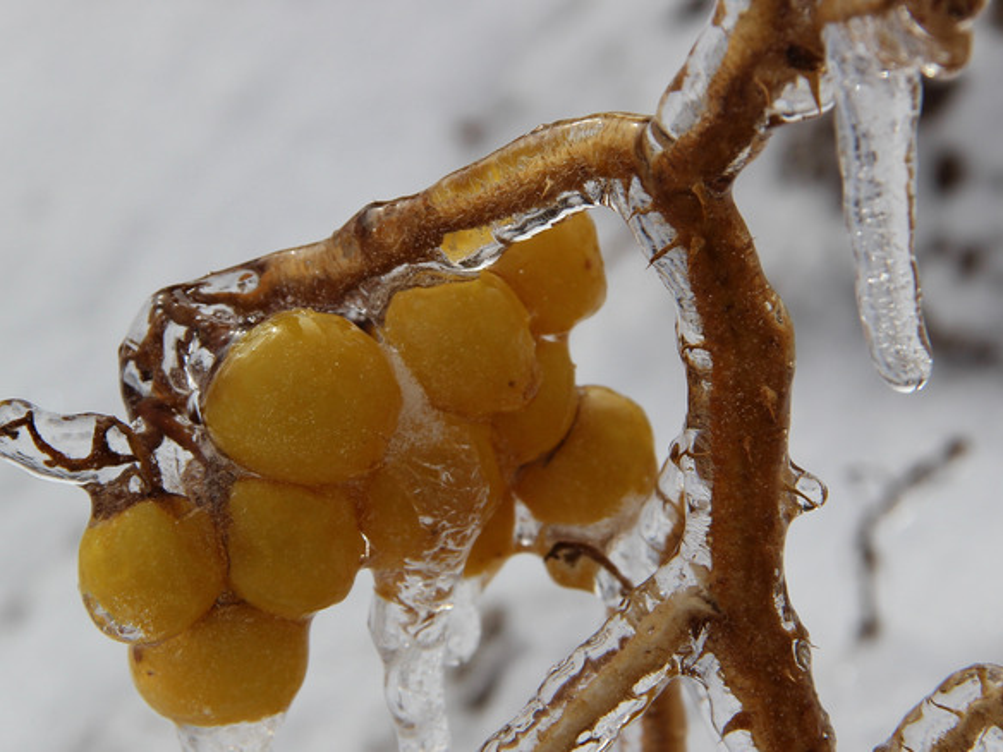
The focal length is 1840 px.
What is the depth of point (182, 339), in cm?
13.7
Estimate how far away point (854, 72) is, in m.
0.109
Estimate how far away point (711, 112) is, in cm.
11.7
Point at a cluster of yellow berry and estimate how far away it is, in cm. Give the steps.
Position in the image: (368, 471)
Opposite edges: (115, 636), (600, 301)
Size in pixels = sqrt((600 - 115)^2 + (636 - 301)^2) = 589 px
Real size ≈ 4.4 cm
Depth = focal length * real size / size in pixels = 1840 * 4.4 / 589 = 13.7 cm
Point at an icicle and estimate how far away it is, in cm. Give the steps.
Position in the image: (880, 193)
Opposite edges: (859, 18), (900, 388)
Size in pixels = sqrt((900 - 859)^2 + (388 - 18)^2) = 372 px
Real size ≈ 2.3 cm
Depth = focal length * real size / size in pixels = 1840 * 2.3 / 372 = 11.4 cm
